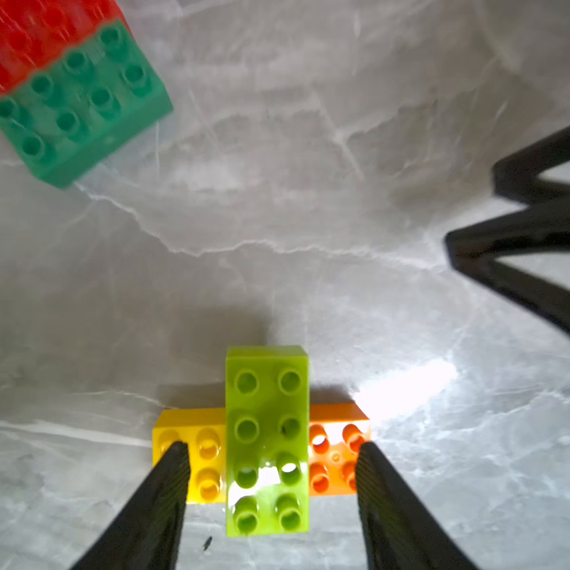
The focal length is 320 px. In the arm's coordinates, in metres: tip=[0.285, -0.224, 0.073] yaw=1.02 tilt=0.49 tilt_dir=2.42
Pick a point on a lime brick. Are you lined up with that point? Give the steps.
Lime brick: at (267, 429)
Spot straight below the gripper: (266, 428)
Gap right in the image ≈ 0.001 m
Gap up in the image ≈ -0.001 m
Image right, in the arm's axes = (cos(yaw), sin(yaw)) = (cos(1.02), sin(1.02)) = (0.523, 0.852)
Image up, in the arm's axes = (-sin(yaw), cos(yaw)) = (-0.852, 0.523)
Move = gap right × image right + gap up × image up = 0.001 × (0.523, 0.852) + (-0.001) × (-0.852, 0.523) = (0.001, 0.000) m
Goal = tip + move = (0.285, -0.224) + (0.001, 0.000) = (0.286, -0.224) m
Distance to move = √(0.001² + 0.000²) = 0.001 m
Lined up (within 0.02 m)? 0.001 < 0.02, so yes
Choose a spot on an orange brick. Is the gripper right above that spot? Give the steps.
Orange brick: at (333, 459)
Spot straight below the gripper: (266, 428)
Gap right in the image ≈ 0.032 m
Gap up in the image ≈ -0.024 m
Image right, in the arm's axes = (cos(yaw), sin(yaw)) = (cos(1.02), sin(1.02)) = (0.523, 0.852)
Image up, in the arm's axes = (-sin(yaw), cos(yaw)) = (-0.852, 0.523)
Move = gap right × image right + gap up × image up = 0.032 × (0.523, 0.852) + (-0.024) × (-0.852, 0.523) = (0.037, 0.015) m
Goal = tip + move = (0.285, -0.224) + (0.037, 0.015) = (0.322, -0.209) m
Distance to move = √(0.037² + 0.015²) = 0.040 m
Lined up (within 0.02 m)? 0.040 ≥ 0.02, so no
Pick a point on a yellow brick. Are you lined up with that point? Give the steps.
Yellow brick: at (208, 459)
Spot straight below the gripper: (266, 428)
Gap right in the image ≈ -0.023 m
Gap up in the image ≈ -0.019 m
Image right, in the arm's axes = (cos(yaw), sin(yaw)) = (cos(1.02), sin(1.02)) = (0.523, 0.852)
Image up, in the arm's axes = (-sin(yaw), cos(yaw)) = (-0.852, 0.523)
Move = gap right × image right + gap up × image up = -0.023 × (0.523, 0.852) + (-0.019) × (-0.852, 0.523) = (0.004, -0.030) m
Goal = tip + move = (0.285, -0.224) + (0.004, -0.030) = (0.289, -0.254) m
Distance to move = √(0.004² + (-0.030)²) = 0.030 m
Lined up (within 0.02 m)? 0.030 ≥ 0.02, so no
